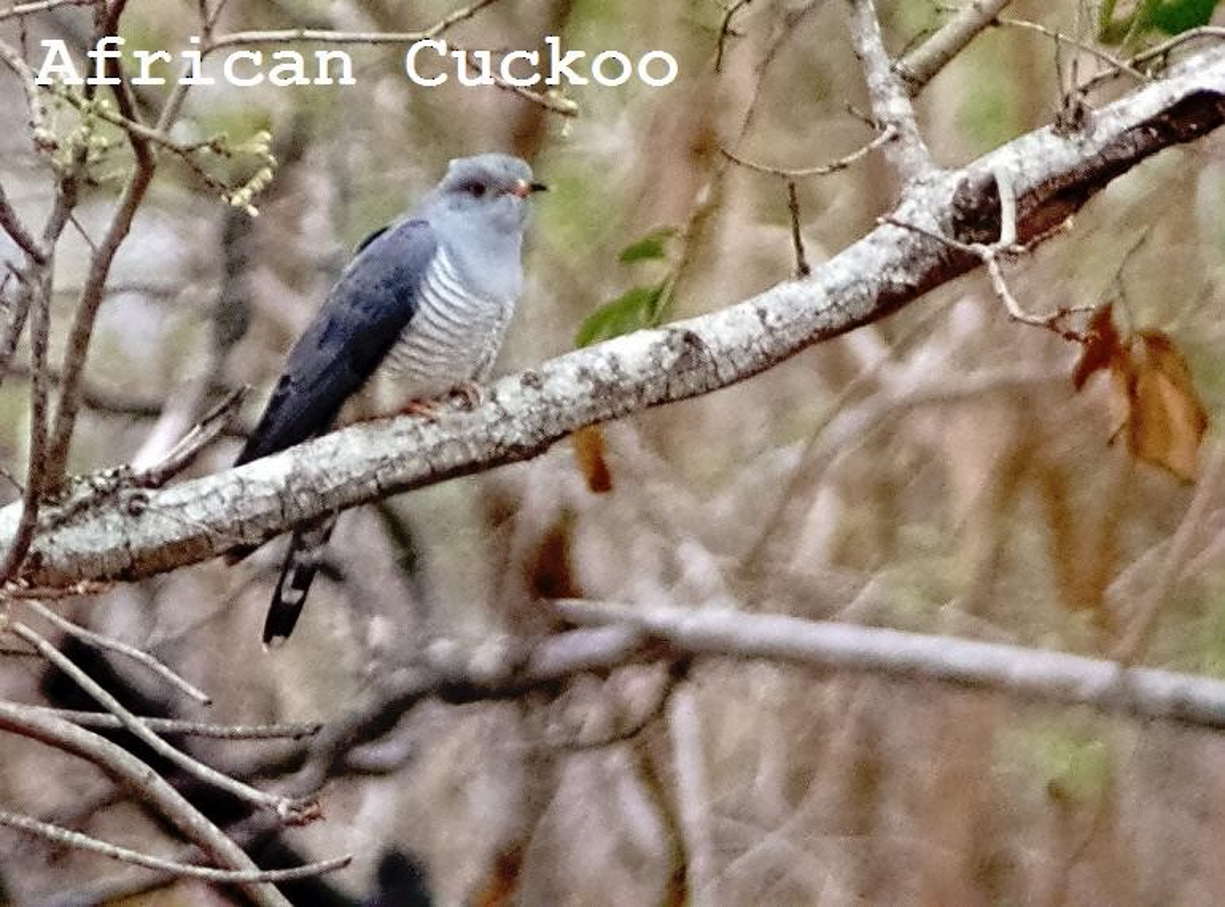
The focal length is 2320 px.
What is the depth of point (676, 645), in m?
1.436
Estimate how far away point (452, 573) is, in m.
1.511
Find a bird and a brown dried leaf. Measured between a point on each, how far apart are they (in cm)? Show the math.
Bird: at (400, 334), depth ≈ 119.5 cm
Brown dried leaf: at (1163, 406), depth ≈ 120.4 cm
Gap across the image ≈ 39.8 cm
Depth gap = 120.4 - 119.5 = 0.9 cm
Distance = sqrt(gap across the image^2 + depth gap^2) = sqrt(39.8^2 + 0.9^2) = 39.8 cm
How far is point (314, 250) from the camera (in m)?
1.510
